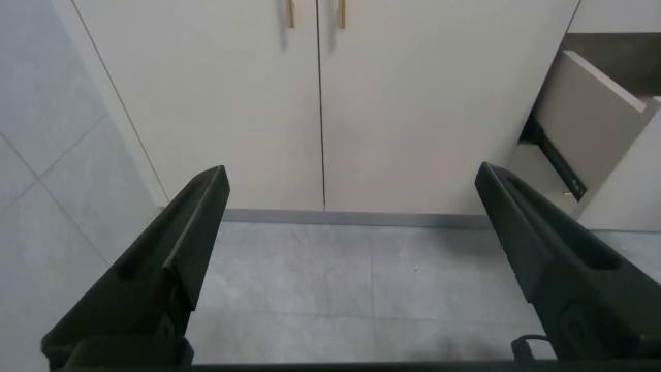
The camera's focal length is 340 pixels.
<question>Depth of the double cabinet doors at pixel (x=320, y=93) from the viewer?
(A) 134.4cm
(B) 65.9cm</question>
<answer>B</answer>
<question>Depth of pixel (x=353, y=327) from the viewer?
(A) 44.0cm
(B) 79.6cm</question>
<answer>B</answer>
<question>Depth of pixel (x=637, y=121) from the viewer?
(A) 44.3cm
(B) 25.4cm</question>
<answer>A</answer>
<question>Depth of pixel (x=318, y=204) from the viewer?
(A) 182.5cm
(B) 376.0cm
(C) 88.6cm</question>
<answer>C</answer>
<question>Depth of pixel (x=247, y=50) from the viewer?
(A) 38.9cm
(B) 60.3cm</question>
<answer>B</answer>
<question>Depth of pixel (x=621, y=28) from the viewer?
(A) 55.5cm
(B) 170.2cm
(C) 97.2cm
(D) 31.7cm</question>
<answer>A</answer>
